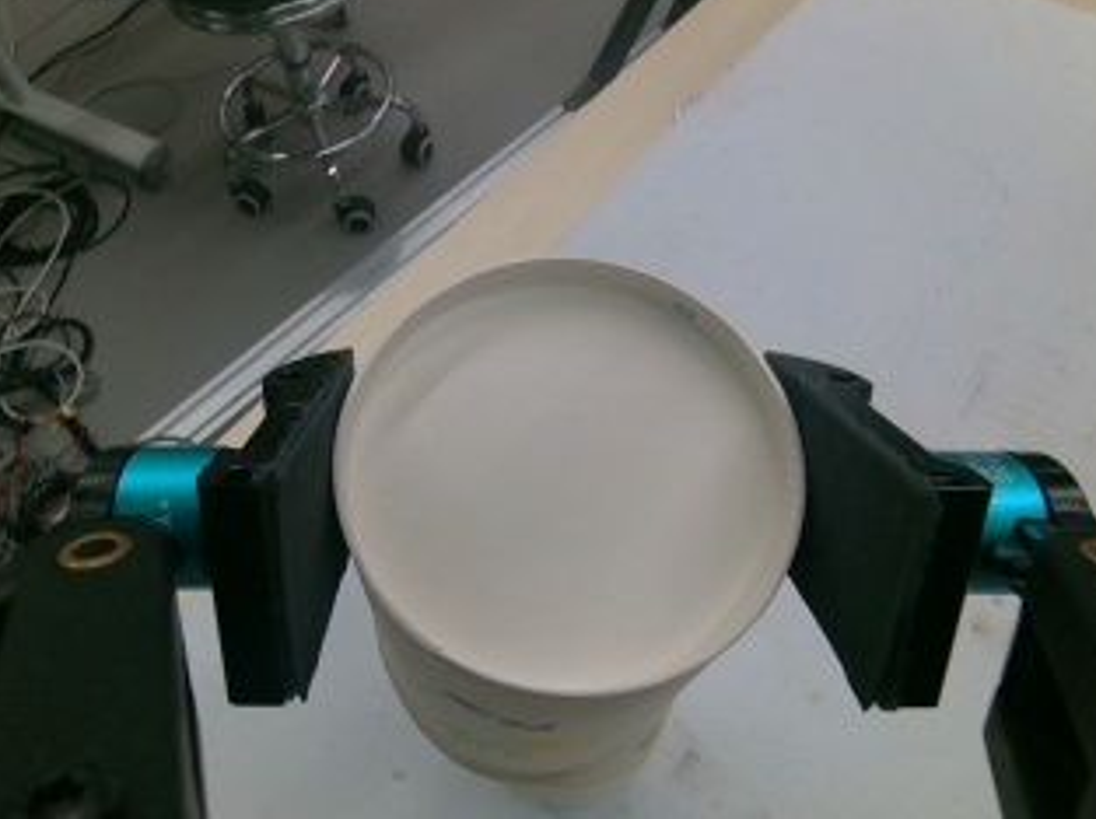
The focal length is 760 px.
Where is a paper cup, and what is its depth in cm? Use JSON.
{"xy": [569, 474], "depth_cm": 7.9}
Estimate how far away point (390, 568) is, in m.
0.08
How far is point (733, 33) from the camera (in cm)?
58.0
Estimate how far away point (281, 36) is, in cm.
121.0
